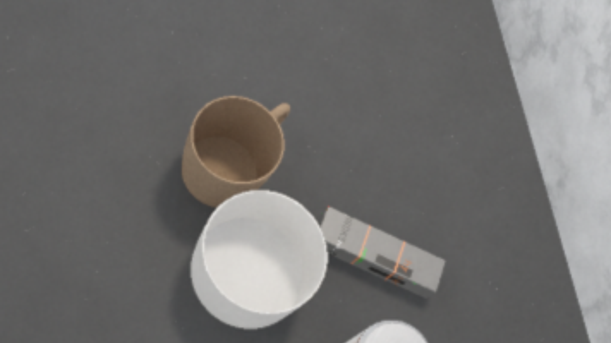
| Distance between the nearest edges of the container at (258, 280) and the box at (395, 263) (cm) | 1.4 |
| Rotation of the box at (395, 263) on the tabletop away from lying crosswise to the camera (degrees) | 20 |
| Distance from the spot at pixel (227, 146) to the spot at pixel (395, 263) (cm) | 21.1 |
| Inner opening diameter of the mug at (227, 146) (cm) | 8.8 |
